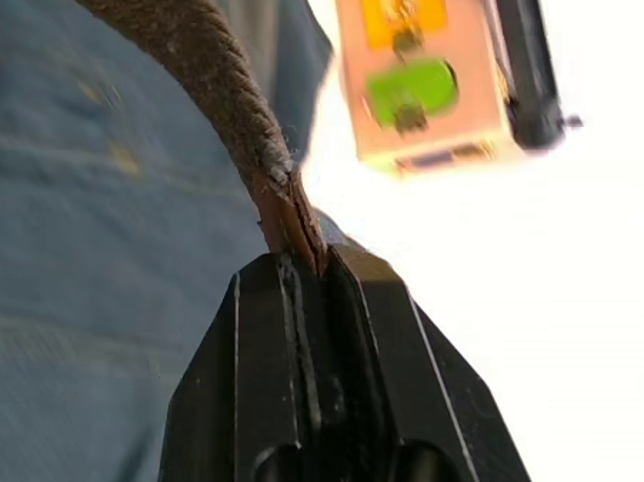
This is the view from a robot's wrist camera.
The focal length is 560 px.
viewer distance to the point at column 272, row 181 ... 3.4 inches
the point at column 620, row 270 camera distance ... 22.5 inches
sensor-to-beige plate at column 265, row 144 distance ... not in this picture
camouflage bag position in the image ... camouflage bag not visible
